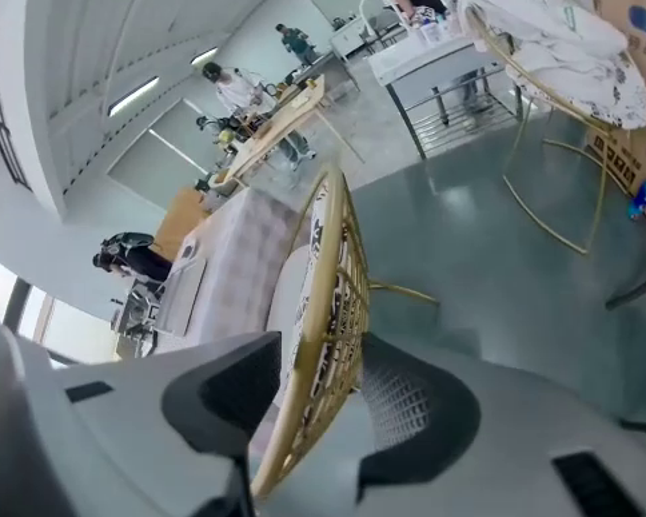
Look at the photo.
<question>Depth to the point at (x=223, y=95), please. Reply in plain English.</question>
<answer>168 cm from the camera.</answer>
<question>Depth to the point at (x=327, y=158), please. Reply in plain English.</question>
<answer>224 cm from the camera.</answer>
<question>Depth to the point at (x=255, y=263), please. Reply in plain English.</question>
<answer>51 cm from the camera.</answer>
